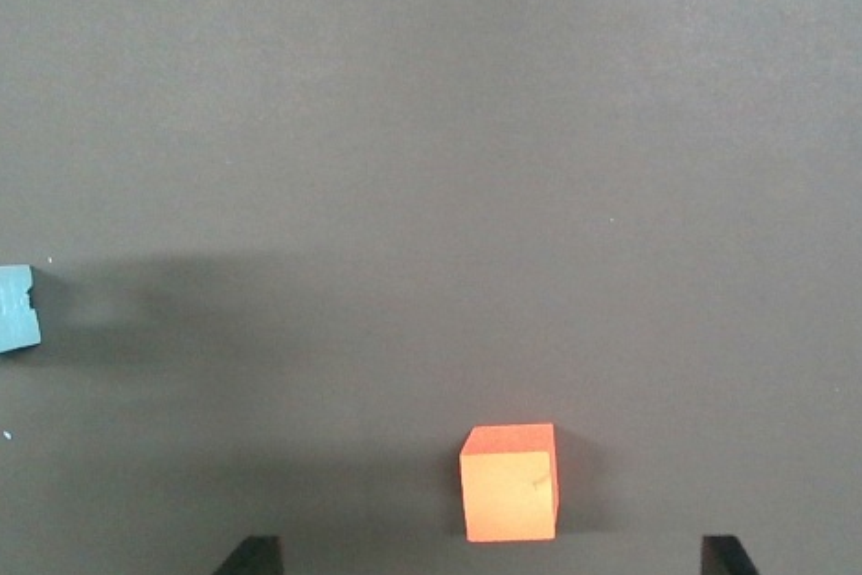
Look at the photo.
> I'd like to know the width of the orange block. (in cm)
6.3
